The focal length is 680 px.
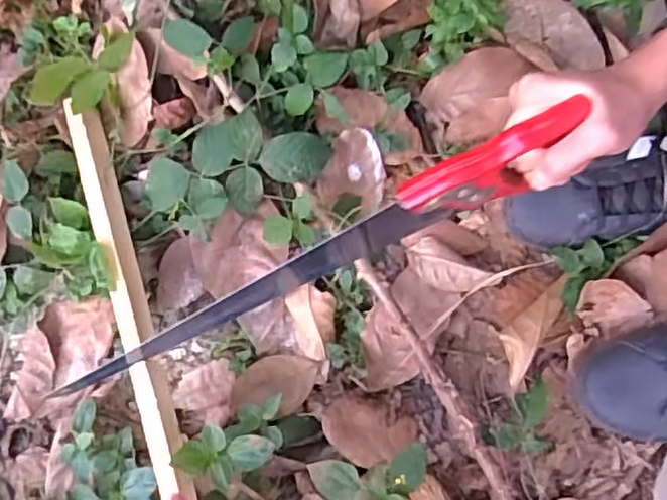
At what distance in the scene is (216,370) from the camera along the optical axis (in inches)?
24.32

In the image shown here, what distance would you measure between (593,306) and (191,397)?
0.365m

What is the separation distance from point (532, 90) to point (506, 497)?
0.330 metres

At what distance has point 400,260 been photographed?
0.636m

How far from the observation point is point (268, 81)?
625mm

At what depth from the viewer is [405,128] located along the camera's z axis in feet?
2.078

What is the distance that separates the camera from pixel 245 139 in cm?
59.6

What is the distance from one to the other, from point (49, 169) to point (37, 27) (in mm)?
143

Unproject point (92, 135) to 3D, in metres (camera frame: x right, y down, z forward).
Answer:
(-0.223, -0.105, 0.625)

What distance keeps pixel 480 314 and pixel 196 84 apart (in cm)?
33.4

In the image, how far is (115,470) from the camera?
57.7 centimetres

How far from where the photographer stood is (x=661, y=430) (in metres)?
0.564

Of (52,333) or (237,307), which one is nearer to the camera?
(237,307)

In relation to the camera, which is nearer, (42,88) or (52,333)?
(42,88)

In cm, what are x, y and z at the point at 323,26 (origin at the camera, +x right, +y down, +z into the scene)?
(-0.9, -20.1, 61.0)

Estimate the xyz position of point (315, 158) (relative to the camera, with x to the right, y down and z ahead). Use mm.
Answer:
(-16, -81, 602)

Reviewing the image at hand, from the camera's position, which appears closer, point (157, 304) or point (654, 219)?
point (654, 219)

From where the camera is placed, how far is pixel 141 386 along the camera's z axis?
548 millimetres

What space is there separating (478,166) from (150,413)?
1.045 ft

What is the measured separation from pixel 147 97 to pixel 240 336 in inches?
9.31

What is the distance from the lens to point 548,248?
0.605 metres
